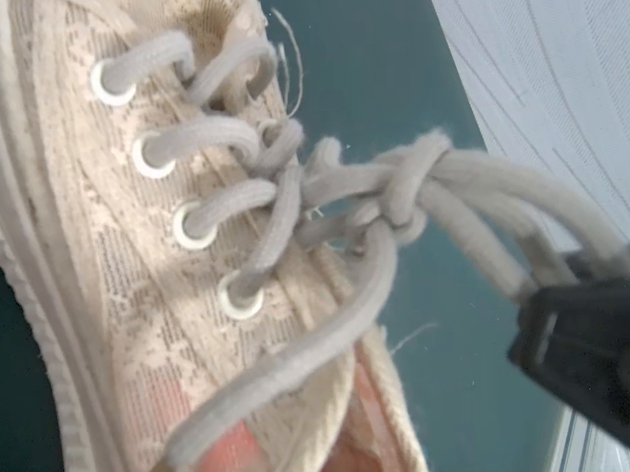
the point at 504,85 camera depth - 43.6 cm
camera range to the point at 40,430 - 10.6 cm
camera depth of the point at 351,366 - 10.0 cm
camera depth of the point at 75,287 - 8.8 cm
